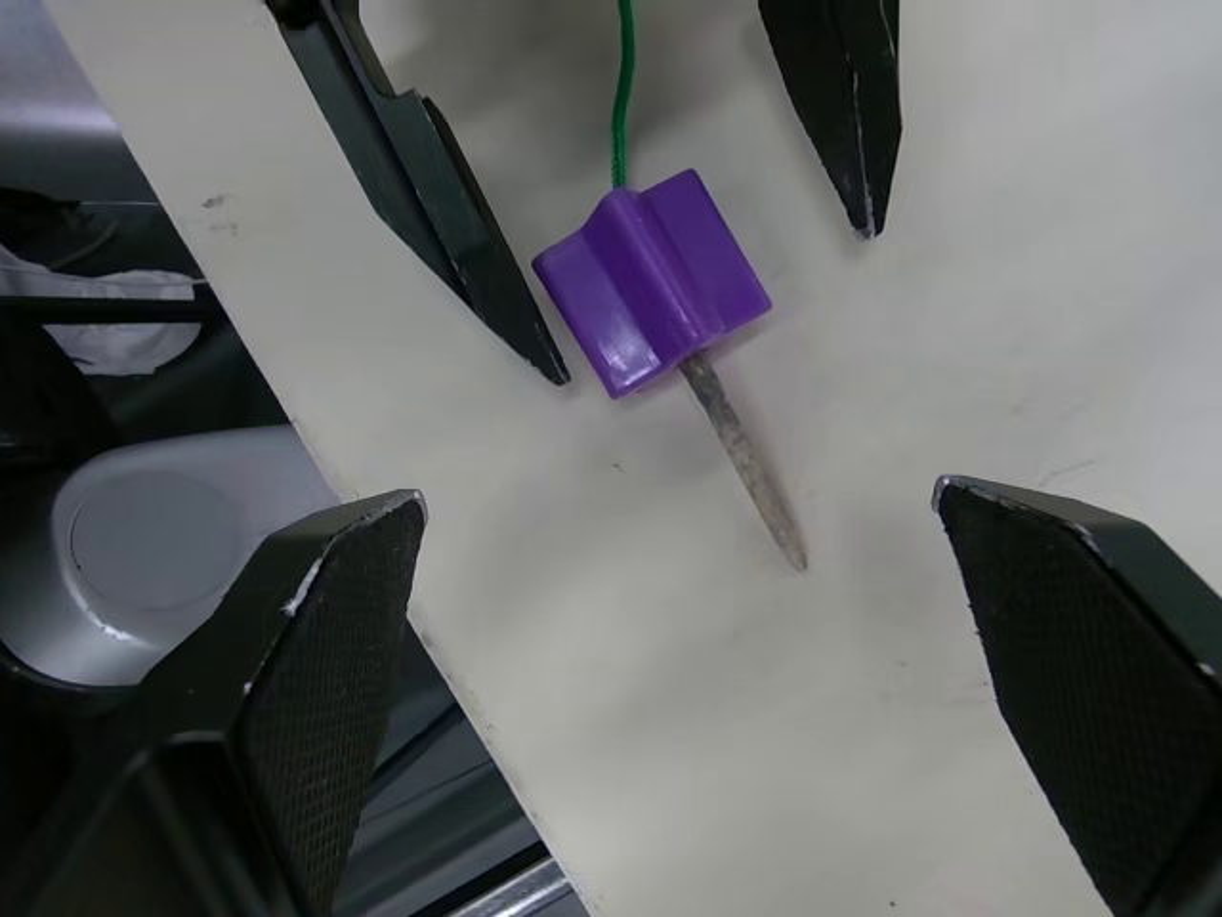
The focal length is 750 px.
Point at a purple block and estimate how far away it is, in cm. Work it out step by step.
Pixel: (652, 281)
Edges: (567, 324), (726, 228)
Size in pixels = √((726 − 567)² + (324 − 228)²) = 186 px
True size ≈ 3.3 cm
Depth = focal length × true size ÷ size in pixels = 750 × 3.3 ÷ 186 = 13.3 cm
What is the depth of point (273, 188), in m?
0.151
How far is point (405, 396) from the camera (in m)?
0.147
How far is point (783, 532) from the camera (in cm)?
14.2
